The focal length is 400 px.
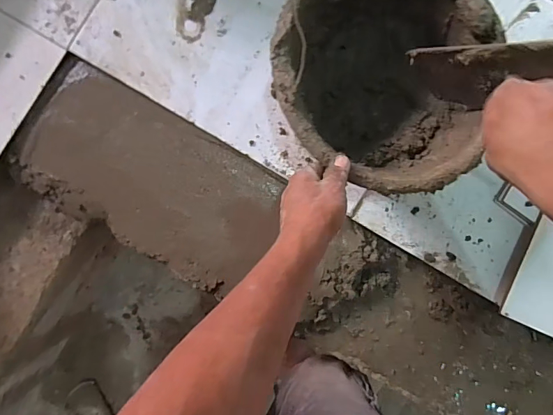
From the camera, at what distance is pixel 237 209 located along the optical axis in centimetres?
66.4

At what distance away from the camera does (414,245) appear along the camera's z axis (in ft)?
2.147

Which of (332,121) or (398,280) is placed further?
(398,280)

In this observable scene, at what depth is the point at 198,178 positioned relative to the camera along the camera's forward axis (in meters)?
0.664

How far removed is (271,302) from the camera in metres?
0.321

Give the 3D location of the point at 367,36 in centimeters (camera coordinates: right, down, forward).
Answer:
(13.7, -25.4, 58.1)

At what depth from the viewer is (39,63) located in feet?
2.116

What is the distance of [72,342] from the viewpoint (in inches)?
38.92

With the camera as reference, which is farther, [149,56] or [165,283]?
[165,283]

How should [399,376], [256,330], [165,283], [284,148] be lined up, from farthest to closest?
[165,283] → [399,376] → [284,148] → [256,330]

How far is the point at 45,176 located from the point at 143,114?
175 mm

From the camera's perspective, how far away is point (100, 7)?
0.643 metres

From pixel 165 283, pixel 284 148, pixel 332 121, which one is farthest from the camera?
pixel 165 283

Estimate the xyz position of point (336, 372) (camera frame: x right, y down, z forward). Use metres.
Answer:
(0.113, 0.300, 0.739)

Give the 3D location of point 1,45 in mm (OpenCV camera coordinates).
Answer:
(-398, -239, 644)

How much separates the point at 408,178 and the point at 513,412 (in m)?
0.565

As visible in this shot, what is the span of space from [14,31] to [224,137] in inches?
13.29

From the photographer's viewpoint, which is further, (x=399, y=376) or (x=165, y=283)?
(x=165, y=283)

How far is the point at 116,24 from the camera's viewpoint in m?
0.643

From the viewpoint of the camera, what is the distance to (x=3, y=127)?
2.144 feet

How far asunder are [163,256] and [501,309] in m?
0.553

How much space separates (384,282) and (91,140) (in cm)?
52.5

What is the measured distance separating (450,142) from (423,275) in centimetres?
28.3
